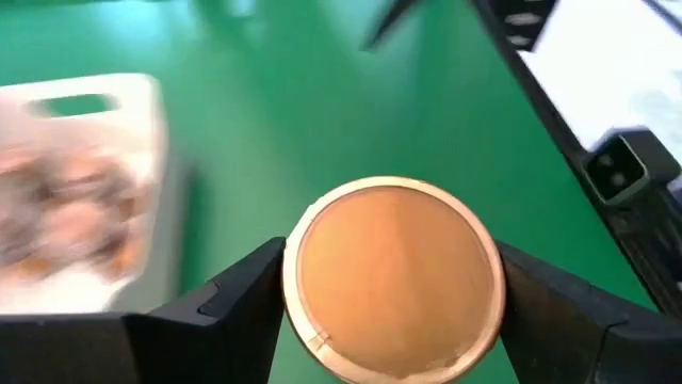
Depth estimate for the wide tan-topped round jar @ [394, 278], please.
(A) 34.4cm
(B) 17.4cm
(C) 68.0cm
(D) 8.8cm
Answer: (D) 8.8cm
What is the distance between pixel [47, 170] and the wide tan-topped round jar @ [394, 278], measured point to point?
(A) 28.6cm
(B) 59.2cm
Answer: (A) 28.6cm
In this photo, does pixel [104, 20] lie less than 33cm from the point the shot was taken from?
(A) Yes
(B) No
Answer: (B) No
Pixel [398, 53] vs pixel [197, 200], which is nearer the lens?
(A) pixel [398, 53]
(B) pixel [197, 200]
Answer: (B) pixel [197, 200]
How far does pixel [47, 170] lie from the point of view of this shot?
(A) 14.4cm
(B) 25.1cm
Answer: (B) 25.1cm
I want to know how far pixel [254, 367] is from the camera.
(A) 19.6cm
(B) 7.6cm
(C) 12.2cm
Answer: (B) 7.6cm
camera to pixel [442, 101] distance pls
(A) 86.7cm
(B) 54.7cm
(C) 34.5cm
Answer: (C) 34.5cm
If I'm looking through this camera, how far away is pixel [192, 190]?
(A) 29.7cm
(B) 57.5cm
(C) 111.5cm
(D) 216.3cm
Answer: (A) 29.7cm
